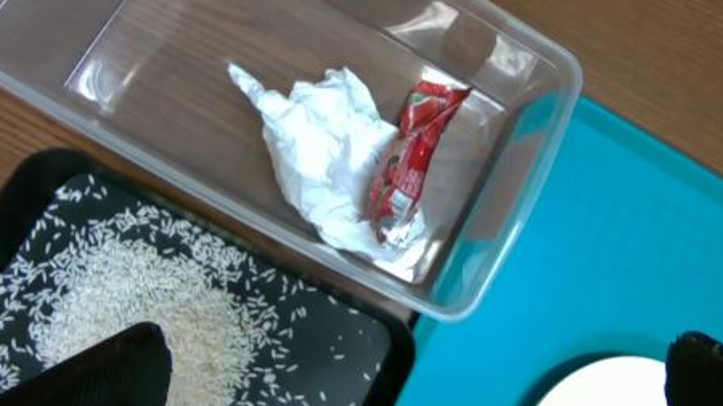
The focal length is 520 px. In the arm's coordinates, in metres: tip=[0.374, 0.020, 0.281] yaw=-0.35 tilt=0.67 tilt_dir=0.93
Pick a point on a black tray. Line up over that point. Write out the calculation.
Black tray: at (4, 236)
Where the gripper would land: (330, 287)
Offset right in the image ≈ -0.206 m
Offset up in the image ≈ 0.030 m
Image right, in the arm's axes = (cos(yaw), sin(yaw)) = (cos(-0.35), sin(-0.35)) = (0.939, -0.343)
Image up, in the arm's axes = (-sin(yaw), cos(yaw)) = (0.343, 0.939)
Move = offset right × image right + offset up × image up = -0.206 × (0.939, -0.343) + 0.030 × (0.343, 0.939) = (-0.183, 0.099) m
New position = tip + move = (0.374, 0.020) + (-0.183, 0.099) = (0.191, 0.119) m
Length of the move = √((-0.183)² + 0.099²) = 0.208 m
Lined up to begin with (within 0.02 m)? 0.208 ≥ 0.02, so no
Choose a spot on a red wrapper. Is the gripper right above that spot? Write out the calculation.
Red wrapper: at (436, 100)
Where the gripper would land: (330, 287)
Offset right in the image ≈ 0.072 m
Offset up in the image ≈ 0.138 m
Image right, in the arm's axes = (cos(yaw), sin(yaw)) = (cos(-0.35), sin(-0.35)) = (0.939, -0.343)
Image up, in the arm's axes = (-sin(yaw), cos(yaw)) = (0.343, 0.939)
Move = offset right × image right + offset up × image up = 0.072 × (0.939, -0.343) + 0.138 × (0.343, 0.939) = (0.115, 0.105) m
New position = tip + move = (0.374, 0.020) + (0.115, 0.105) = (0.489, 0.125) m
Length of the move = √(0.115² + 0.105²) = 0.156 m
Lined up (within 0.02 m)? 0.156 ≥ 0.02, so no
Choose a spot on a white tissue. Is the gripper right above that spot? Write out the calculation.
White tissue: at (328, 135)
Where the gripper would land: (330, 287)
Offset right in the image ≈ -0.008 m
Offset up in the image ≈ 0.099 m
Image right, in the arm's axes = (cos(yaw), sin(yaw)) = (cos(-0.35), sin(-0.35)) = (0.939, -0.343)
Image up, in the arm's axes = (-sin(yaw), cos(yaw)) = (0.343, 0.939)
Move = offset right × image right + offset up × image up = -0.008 × (0.939, -0.343) + 0.099 × (0.343, 0.939) = (0.026, 0.096) m
New position = tip + move = (0.374, 0.020) + (0.026, 0.096) = (0.400, 0.116) m
Length of the move = √(0.026² + 0.096²) = 0.099 m
Lined up (within 0.02 m)? 0.099 ≥ 0.02, so no
